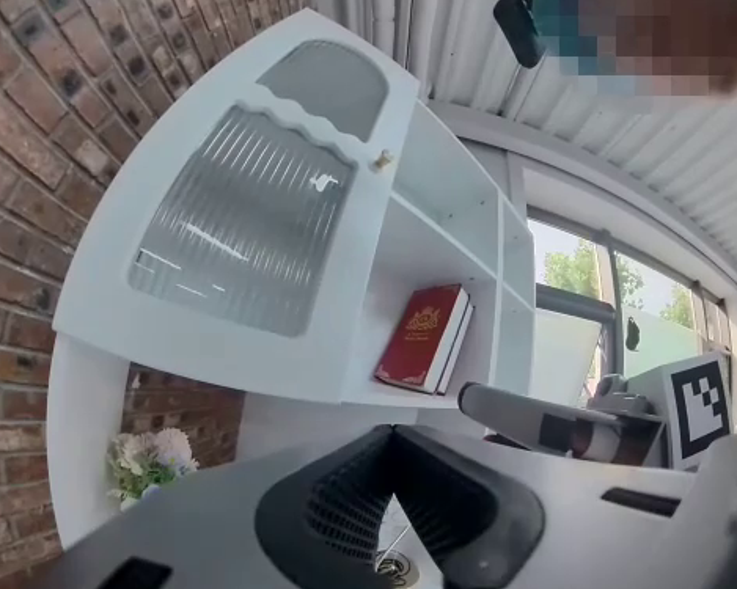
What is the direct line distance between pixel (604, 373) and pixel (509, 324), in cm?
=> about 118.4 centimeters
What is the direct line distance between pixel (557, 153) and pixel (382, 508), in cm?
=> about 183.1 centimeters
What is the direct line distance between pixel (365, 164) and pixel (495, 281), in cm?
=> about 42.8 centimeters
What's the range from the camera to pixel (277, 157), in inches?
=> about 10.7 inches
